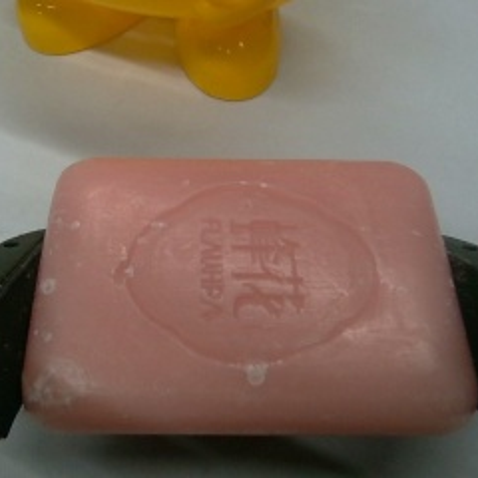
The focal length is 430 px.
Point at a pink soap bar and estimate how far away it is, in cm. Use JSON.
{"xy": [245, 309], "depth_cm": 7.0}
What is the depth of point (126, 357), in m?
0.07
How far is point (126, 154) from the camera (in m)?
0.12
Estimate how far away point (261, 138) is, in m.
0.13
